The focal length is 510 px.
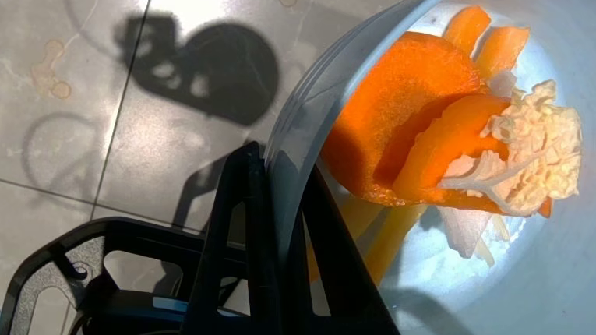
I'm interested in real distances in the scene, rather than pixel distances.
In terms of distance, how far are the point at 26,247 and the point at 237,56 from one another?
41.2 cm

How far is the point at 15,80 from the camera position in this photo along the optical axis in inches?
24.57

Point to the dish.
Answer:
(583, 249)

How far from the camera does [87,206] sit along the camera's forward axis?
2.278 ft

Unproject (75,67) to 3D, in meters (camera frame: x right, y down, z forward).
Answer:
(-0.295, -0.133, 0.639)

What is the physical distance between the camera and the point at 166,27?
0.655 m

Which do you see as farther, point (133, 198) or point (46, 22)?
point (133, 198)

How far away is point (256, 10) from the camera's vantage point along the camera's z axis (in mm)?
679

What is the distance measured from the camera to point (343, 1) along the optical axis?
0.706 meters

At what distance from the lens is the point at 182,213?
73.2 centimetres

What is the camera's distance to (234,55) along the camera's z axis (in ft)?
2.256

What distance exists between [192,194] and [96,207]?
14.0 centimetres

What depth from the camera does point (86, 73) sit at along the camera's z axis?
0.645 metres

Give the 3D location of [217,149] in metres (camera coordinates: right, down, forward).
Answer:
(-0.116, -0.025, 0.717)

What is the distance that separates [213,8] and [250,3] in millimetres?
50

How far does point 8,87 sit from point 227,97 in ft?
0.958
